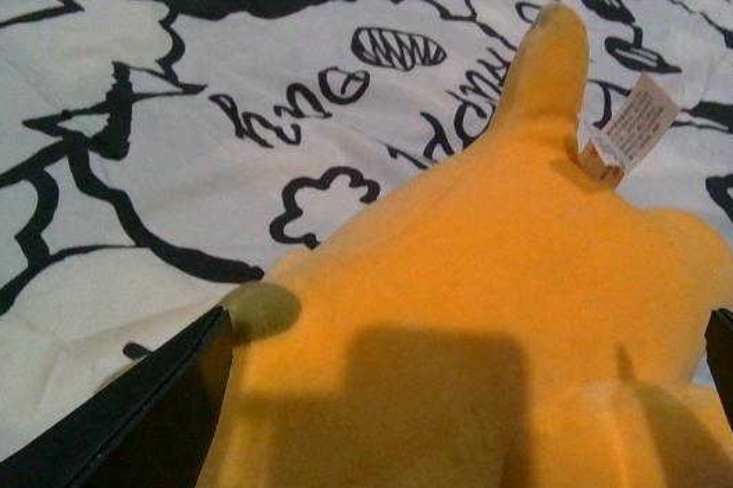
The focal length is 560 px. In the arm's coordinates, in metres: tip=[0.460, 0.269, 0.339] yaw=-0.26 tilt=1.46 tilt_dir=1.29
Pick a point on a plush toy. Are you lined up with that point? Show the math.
Plush toy: at (477, 363)
Spot straight below the gripper: (425, 435)
Gap right in the image: about 0.013 m
Gap up in the image: about 0.018 m
Image right, in the arm's axes = (cos(yaw), sin(yaw)) = (cos(-0.26), sin(-0.26)) = (0.966, -0.257)
Image up, in the arm's axes = (-sin(yaw), cos(yaw)) = (0.257, 0.966)
Move = gap right * image right + gap up * image up = 0.013 * (0.966, -0.257) + 0.018 * (0.257, 0.966) = (0.017, 0.014) m
Goal = tip + move = (0.460, 0.269) + (0.017, 0.014) = (0.477, 0.283) m
Length of the move = sqrt(0.017^2 + 0.014^2) = 0.022 m
Lined up (within 0.02 m)? 0.022 >= 0.02, so no
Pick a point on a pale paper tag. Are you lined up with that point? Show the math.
Pale paper tag: at (612, 152)
Spot straight below the gripper: (425, 435)
Gap right in the image: about 0.064 m
Gap up in the image: about 0.102 m
Image right, in the arm's axes = (cos(yaw), sin(yaw)) = (cos(-0.26), sin(-0.26)) = (0.966, -0.257)
Image up, in the arm's axes = (-sin(yaw), cos(yaw)) = (0.257, 0.966)
Move = gap right * image right + gap up * image up = 0.064 * (0.966, -0.257) + 0.102 * (0.257, 0.966) = (0.088, 0.082) m
Goal = tip + move = (0.460, 0.269) + (0.088, 0.082) = (0.548, 0.351) m
Length of the move = sqrt(0.088^2 + 0.082^2) = 0.120 m
Lined up (within 0.02 m)? 0.120 >= 0.02, so no
